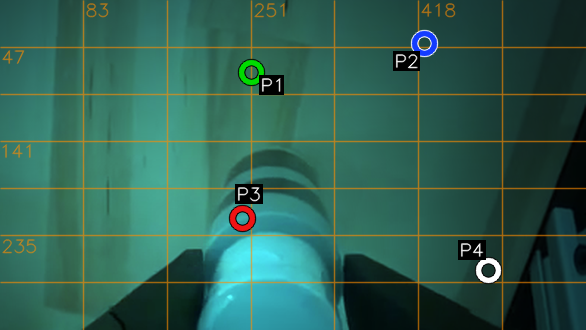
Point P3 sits 104 millimetres from the camera.
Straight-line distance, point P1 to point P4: 117 millimetres.
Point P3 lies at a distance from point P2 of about 100 millimetres.
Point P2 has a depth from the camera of 170 millimetres.
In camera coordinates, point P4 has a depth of 191 millimetres.
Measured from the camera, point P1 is 168 millimetres away.
